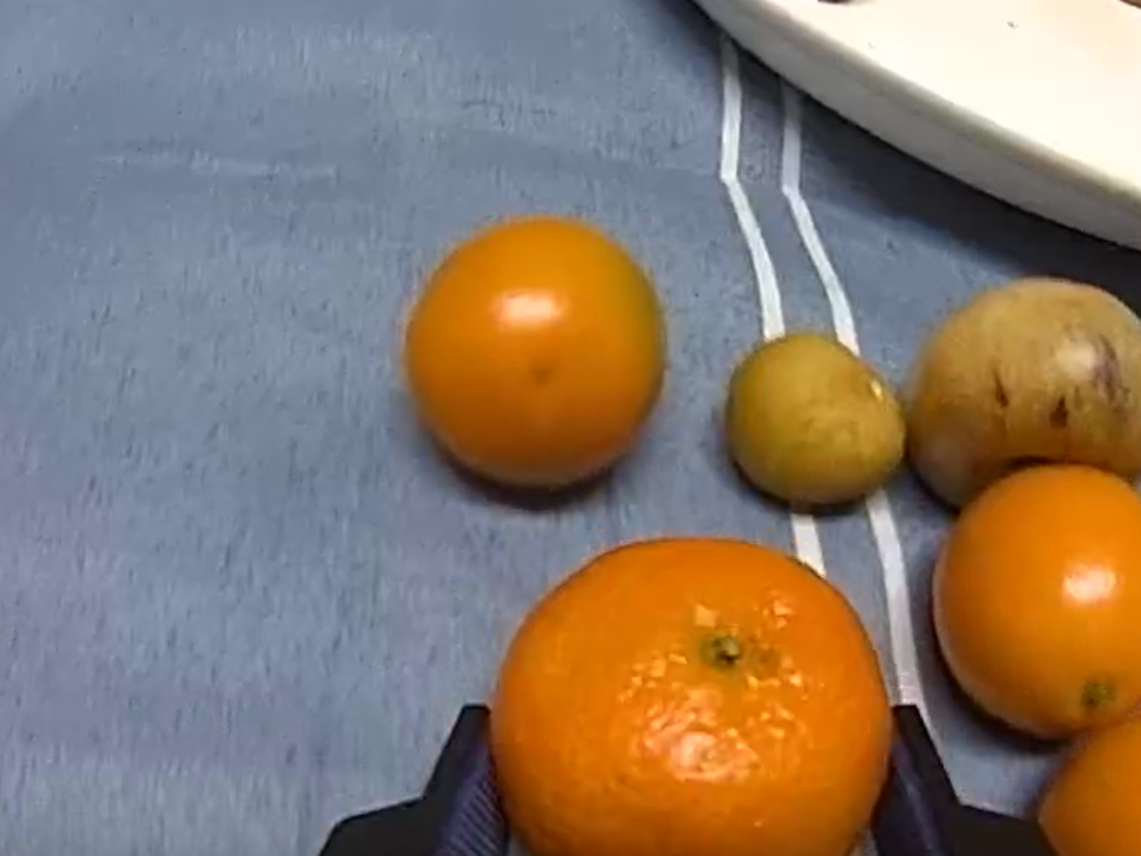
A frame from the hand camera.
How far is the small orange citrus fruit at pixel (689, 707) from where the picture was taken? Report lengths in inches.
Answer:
3.8 inches
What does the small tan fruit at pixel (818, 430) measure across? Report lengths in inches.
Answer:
1.1 inches
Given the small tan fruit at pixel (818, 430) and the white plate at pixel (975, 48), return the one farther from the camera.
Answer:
The white plate
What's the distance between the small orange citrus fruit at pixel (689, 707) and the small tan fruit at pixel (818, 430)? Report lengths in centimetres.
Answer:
6.2 centimetres
